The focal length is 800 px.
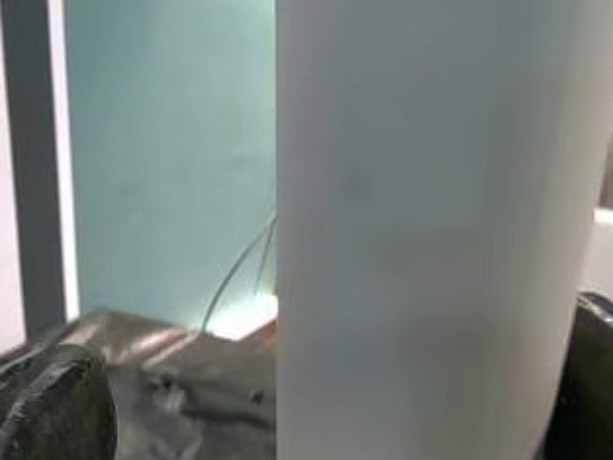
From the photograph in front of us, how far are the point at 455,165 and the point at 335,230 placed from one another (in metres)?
0.013

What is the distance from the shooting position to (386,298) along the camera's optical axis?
0.250 ft

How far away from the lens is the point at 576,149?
7.4 cm

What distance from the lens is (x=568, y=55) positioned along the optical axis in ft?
0.231

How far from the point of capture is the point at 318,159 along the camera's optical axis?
75 mm

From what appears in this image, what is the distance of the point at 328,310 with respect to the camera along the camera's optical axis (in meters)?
0.079

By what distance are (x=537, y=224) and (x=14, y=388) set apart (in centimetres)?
5.4

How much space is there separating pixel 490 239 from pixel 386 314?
0.012 meters

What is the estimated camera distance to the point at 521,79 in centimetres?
7.0

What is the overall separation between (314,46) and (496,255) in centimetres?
2.5

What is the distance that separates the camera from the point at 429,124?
0.071 m

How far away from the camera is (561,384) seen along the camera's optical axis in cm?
9.3

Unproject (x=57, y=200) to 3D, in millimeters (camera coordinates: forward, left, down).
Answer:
(823, 263, -30)

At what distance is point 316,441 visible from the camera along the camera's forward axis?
0.277 ft

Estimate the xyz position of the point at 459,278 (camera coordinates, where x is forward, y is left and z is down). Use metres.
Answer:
(0.075, -0.014, 0.005)

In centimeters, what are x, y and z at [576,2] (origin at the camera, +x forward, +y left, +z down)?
(6.9, -2.2, -1.9)

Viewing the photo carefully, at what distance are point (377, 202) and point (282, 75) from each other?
15 millimetres
